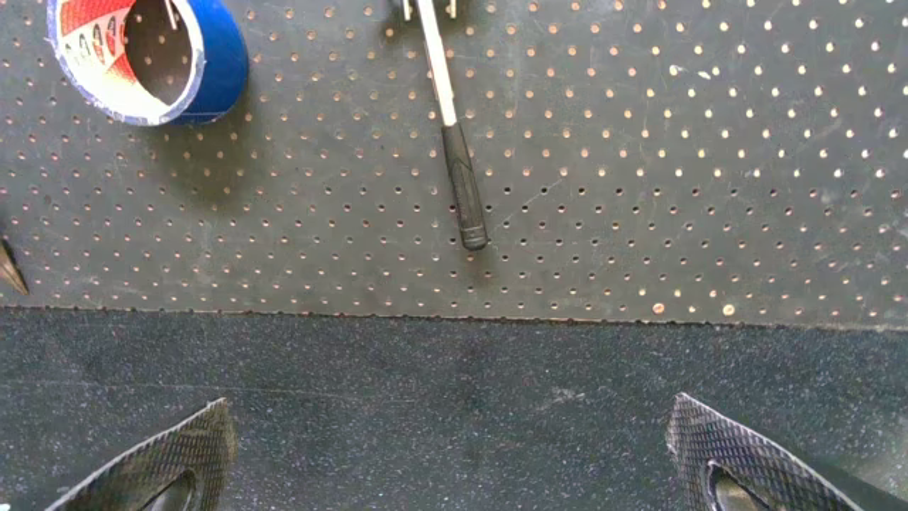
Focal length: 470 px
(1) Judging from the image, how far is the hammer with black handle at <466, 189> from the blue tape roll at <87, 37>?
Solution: 25.2 centimeters
